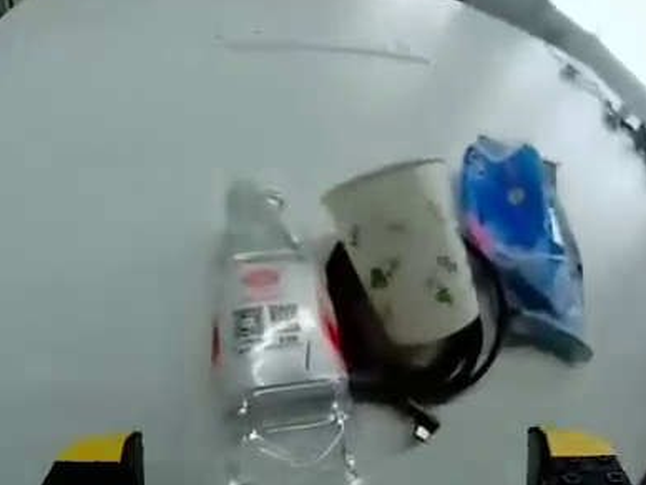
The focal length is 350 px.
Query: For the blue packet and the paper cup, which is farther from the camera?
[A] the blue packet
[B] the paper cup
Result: A
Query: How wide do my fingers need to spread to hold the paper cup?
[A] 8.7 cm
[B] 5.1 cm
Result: B
